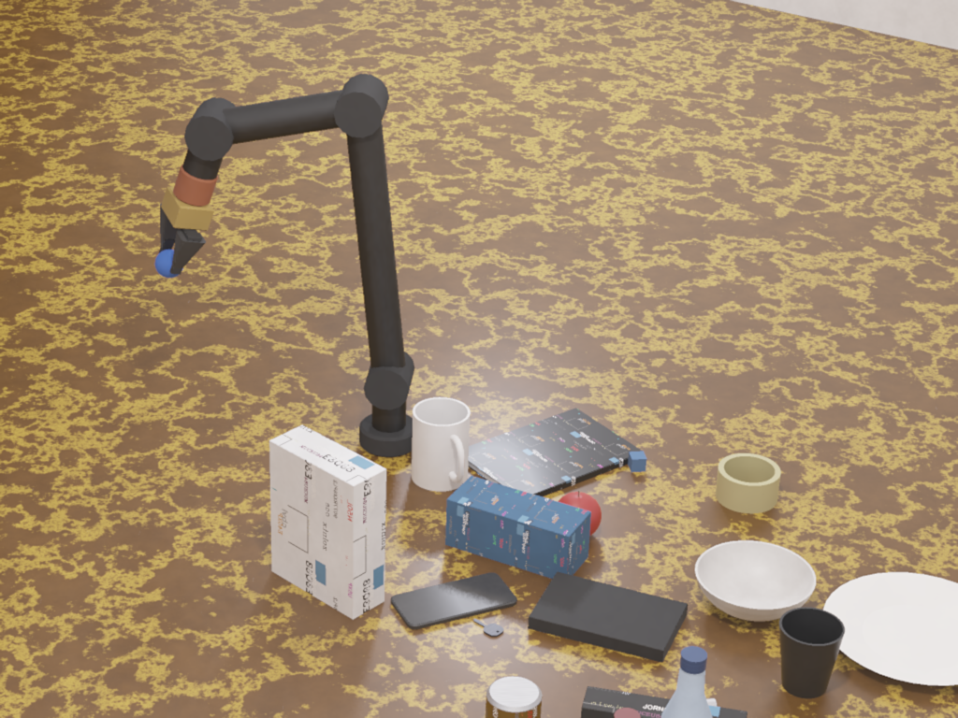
The spot at pixel (875, 633) — depth, in feet?
=> ~8.9 feet
camera to the spot at pixel (849, 255) distance pls
Give it in feet.
=> ~12.4 feet
Tell me how far into the scene the spot at pixel (625, 716) sits, measured from the camera. Give it in feet.
=> ~7.6 feet
What is the depth value of the phone at (453, 600), in feet?
=> ~9.0 feet
